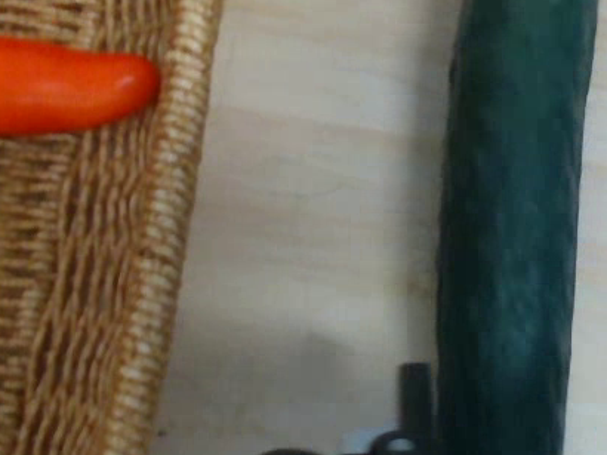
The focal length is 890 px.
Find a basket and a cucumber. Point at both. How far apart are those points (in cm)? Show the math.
Basket: at (49, 240), depth ≈ 25.2 cm
Cucumber: at (520, 77), depth ≈ 23.4 cm
Offset across the image ≈ 13.5 cm
Depth offset = 25.2 − 23.4 = 1.8 cm
Distance = √(offset across the image² + depth offset²) = √(13.5² + 1.8²) = 13.6 cm
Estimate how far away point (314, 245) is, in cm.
26.7
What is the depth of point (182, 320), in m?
0.260
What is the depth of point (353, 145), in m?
0.272
